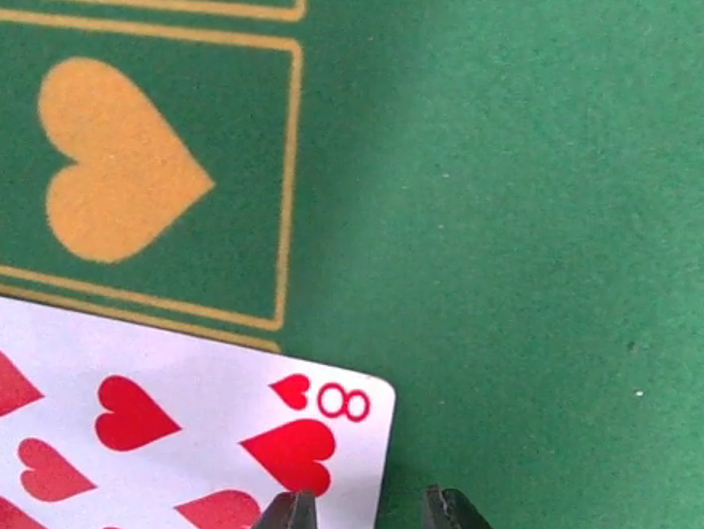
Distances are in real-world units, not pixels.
1. Quick check: how far is the spot at x=384, y=269 from the spot at x=531, y=68? Reply in plain English.
Straight-line distance, the spot at x=384, y=269 to the spot at x=531, y=68: 34 millimeters.
2. What's the camera's distance to the spot at x=531, y=68? Answer in a sentence.
The spot at x=531, y=68 sits 81 millimeters from the camera.
3. Depth estimate for the spot at x=85, y=492, please. Answer in a sentence.
Seen from the camera, the spot at x=85, y=492 lies at a depth of 114 millimeters.
4. the depth at the spot at x=349, y=23? Answer in a sentence.
The spot at x=349, y=23 has a depth from the camera of 85 millimeters.
5. How far from the camera would you say the spot at x=384, y=269 is? Answer in a sentence.
Seen from the camera, the spot at x=384, y=269 lies at a depth of 93 millimeters.
6. Looking at this photo, what's the depth of the spot at x=127, y=106? Answer in a sentence.
From where the picture was taken, the spot at x=127, y=106 is about 97 millimeters away.
7. If I'm looking through this camera, how far away is the spot at x=499, y=233? Answer in a sentence.
The spot at x=499, y=233 is at a depth of 87 millimeters.
8. Depth to the spot at x=502, y=224, please. Answer in a sentence.
The camera depth at the spot at x=502, y=224 is 86 millimeters.
